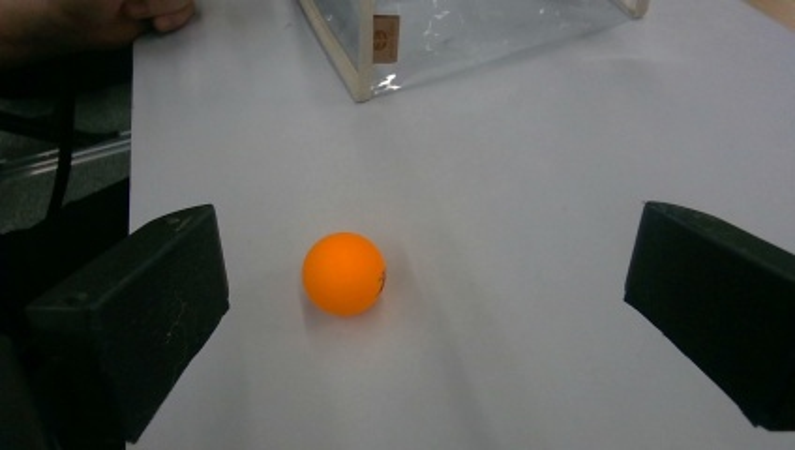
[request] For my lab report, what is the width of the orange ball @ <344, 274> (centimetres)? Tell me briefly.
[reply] The orange ball @ <344, 274> is roughly 3.9 centimetres across.
